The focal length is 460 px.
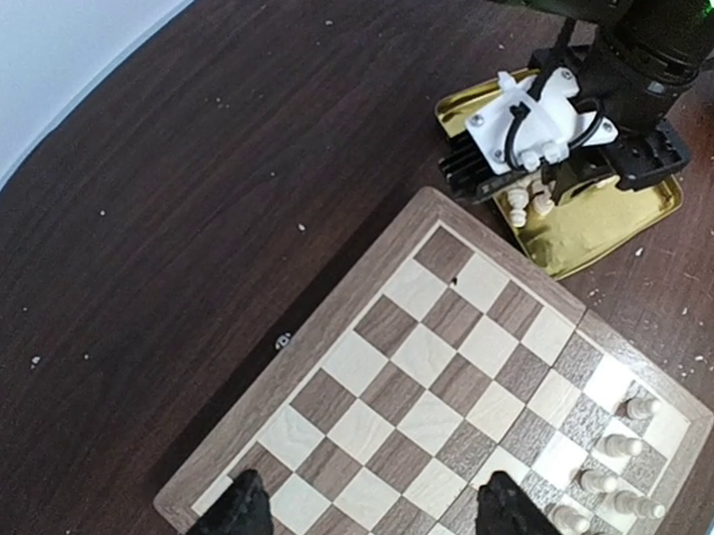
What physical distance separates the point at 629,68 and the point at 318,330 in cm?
23.3

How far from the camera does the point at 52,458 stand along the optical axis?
286mm

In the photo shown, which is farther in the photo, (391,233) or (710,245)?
(710,245)

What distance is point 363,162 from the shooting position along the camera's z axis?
1.165 ft

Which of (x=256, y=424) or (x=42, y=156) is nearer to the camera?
(x=256, y=424)

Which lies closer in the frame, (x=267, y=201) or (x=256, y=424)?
(x=256, y=424)

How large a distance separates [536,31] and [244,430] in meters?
0.45

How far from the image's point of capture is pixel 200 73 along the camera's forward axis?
394 millimetres

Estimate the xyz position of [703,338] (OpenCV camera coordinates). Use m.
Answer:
(0.286, 0.060, 0.298)

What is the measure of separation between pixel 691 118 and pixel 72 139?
63.0 centimetres

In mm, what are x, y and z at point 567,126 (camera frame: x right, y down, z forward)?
(106, -71, 207)

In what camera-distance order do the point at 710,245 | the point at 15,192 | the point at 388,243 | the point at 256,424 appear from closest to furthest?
the point at 256,424 → the point at 388,243 → the point at 710,245 → the point at 15,192

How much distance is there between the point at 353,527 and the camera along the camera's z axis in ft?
0.81

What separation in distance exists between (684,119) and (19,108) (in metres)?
0.68

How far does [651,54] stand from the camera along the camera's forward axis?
0.552 feet

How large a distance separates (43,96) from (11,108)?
39 millimetres

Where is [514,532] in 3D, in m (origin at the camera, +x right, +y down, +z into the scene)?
(0.027, 0.047, 0.067)

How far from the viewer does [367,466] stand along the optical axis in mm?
258

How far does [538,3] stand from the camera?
15.6 centimetres

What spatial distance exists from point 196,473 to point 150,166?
254 mm

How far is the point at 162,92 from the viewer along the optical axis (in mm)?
390

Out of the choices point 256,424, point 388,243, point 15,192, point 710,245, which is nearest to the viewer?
point 256,424

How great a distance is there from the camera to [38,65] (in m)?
0.35
